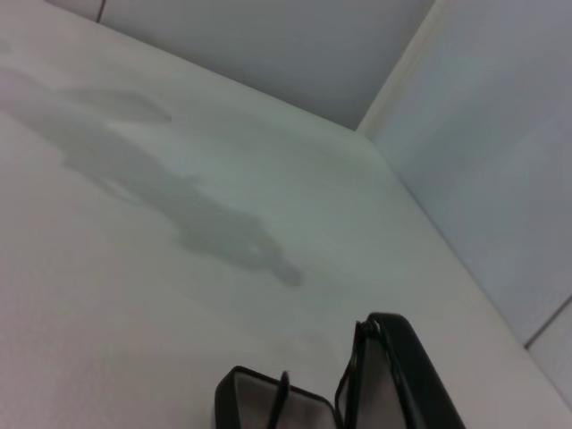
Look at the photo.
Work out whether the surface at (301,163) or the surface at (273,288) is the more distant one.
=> The surface at (301,163)
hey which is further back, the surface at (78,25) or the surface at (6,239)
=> The surface at (78,25)
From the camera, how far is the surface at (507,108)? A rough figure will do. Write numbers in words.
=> Five hundred fifty-one millimetres
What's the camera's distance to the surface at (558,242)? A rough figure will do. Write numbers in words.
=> Four hundred seventy-four millimetres
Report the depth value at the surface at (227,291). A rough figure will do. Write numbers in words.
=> Three hundred fifty-two millimetres
